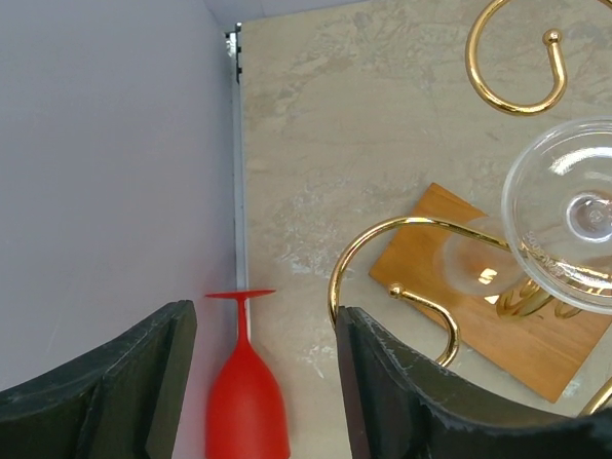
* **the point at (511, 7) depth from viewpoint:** 491 mm
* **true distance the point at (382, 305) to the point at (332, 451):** 158 mm
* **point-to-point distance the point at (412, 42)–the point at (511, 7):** 112 mm
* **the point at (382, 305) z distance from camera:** 467 mm
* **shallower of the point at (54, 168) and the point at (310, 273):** the point at (54, 168)
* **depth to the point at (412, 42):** 503 mm
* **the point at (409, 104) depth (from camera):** 494 mm
